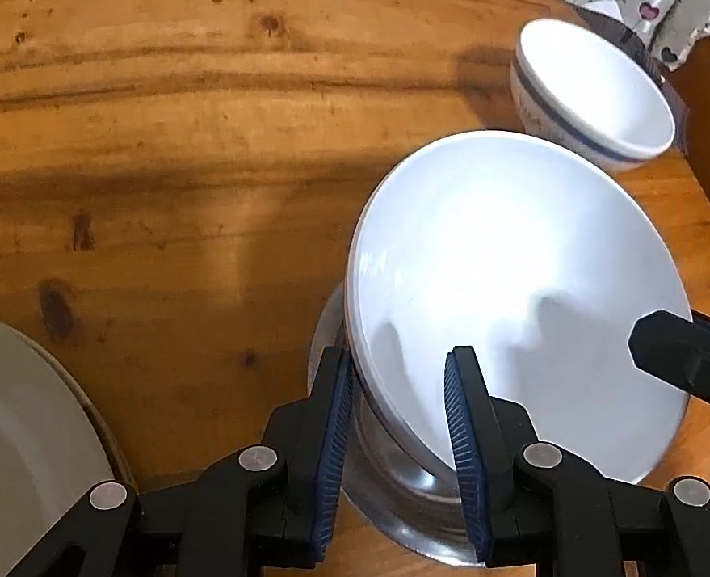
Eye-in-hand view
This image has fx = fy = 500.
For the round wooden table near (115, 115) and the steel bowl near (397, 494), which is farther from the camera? The round wooden table is further away.
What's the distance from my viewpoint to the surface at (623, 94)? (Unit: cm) 28.0 cm from the camera.
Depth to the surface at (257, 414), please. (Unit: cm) 18.9 cm or so.
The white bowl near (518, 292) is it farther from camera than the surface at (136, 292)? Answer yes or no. No
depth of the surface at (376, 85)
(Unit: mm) About 287 mm from the camera.
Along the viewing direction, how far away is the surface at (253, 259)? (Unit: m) The surface at (253, 259) sits about 0.217 m away.
